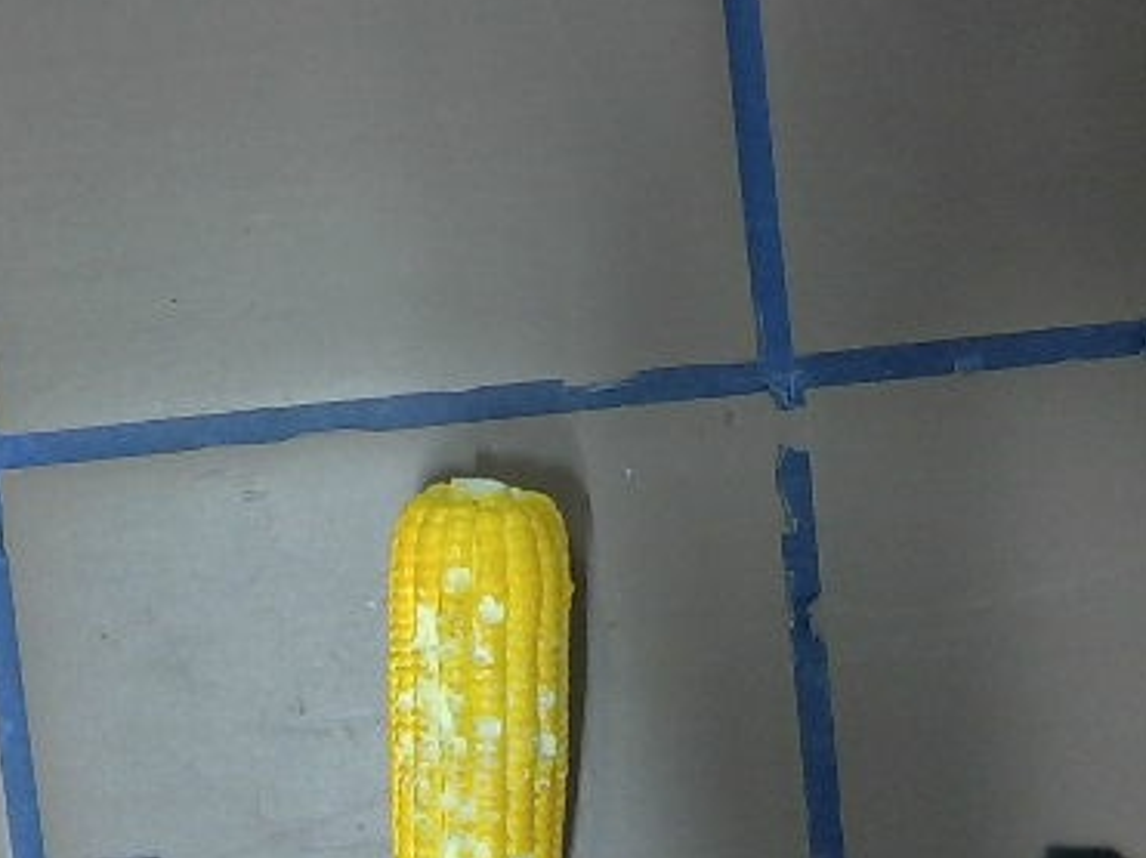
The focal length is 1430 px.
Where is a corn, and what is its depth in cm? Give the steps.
Pixel: (483, 587)
Edge pixels: (391, 793), (564, 796)
Span in the image = sqrt((564 - 391)^2 + (796 - 793)^2) = 173 px
True span ≈ 4.7 cm
Distance = focal length * true span / span in the image = 1430 * 4.7 / 173 = 38.8 cm
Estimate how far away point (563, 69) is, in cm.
41.1
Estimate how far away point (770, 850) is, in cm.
42.5
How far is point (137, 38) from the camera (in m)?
0.418
